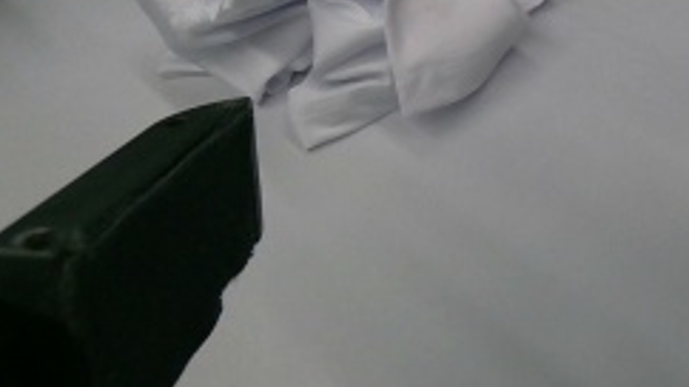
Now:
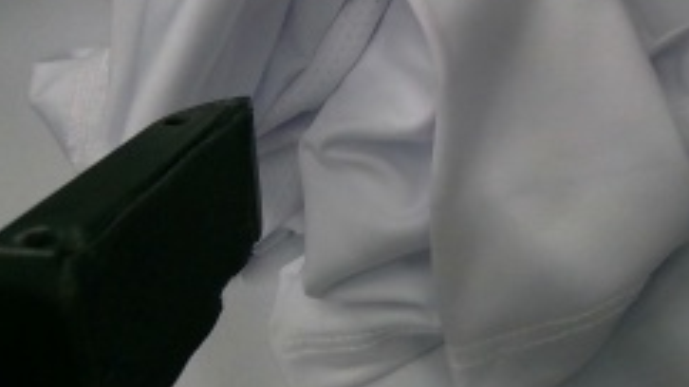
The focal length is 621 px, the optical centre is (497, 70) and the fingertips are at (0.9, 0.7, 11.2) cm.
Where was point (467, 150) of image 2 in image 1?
out of view
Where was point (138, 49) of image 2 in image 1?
out of view
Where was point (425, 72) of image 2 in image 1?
out of view
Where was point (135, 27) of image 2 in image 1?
out of view
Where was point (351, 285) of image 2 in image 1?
[339, 69]
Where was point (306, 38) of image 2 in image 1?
out of view
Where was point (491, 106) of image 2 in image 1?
out of view
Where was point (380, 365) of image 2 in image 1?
[353, 124]
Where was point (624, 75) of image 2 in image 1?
out of view
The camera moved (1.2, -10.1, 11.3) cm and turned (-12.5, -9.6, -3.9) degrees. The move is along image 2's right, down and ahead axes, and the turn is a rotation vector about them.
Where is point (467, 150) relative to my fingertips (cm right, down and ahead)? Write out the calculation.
Match in image 1: out of view, so can't triangulate
Depth: about 12.1 cm
Right of the camera = (x - centre x) * depth / focal length = (467 - 497) * 12.1 / 621 = -0.6 cm
Down from the camera = (y - centre y) * depth / focal length = (150 - 70) * 12.1 / 621 = 1.6 cm
Offset = (right, down, depth) - fingertips = (-0.6, 1.6, 12.1) - (0.9, 0.7, 11.2) = (-1.5, 0.9, 0.9) cm
Between the fingers? maybe
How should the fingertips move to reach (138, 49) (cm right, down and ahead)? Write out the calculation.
Match in image 1: out of view, so can't triangulate
Depth: about 11.7 cm
Right of the camera = (x - centre x) * depth / focal length = (138 - 497) * 11.7 / 621 = -6.8 cm
Down from the camera = (y - centre y) * depth / focal length = (49 - 70) * 11.7 / 621 = -0.4 cm
Offset = (right, down, depth) - fingertips = (-6.8, -0.4, 11.7) - (0.9, 0.7, 11.2) = (-7.7, -1.1, 0.5) cm
Between the fingers? no
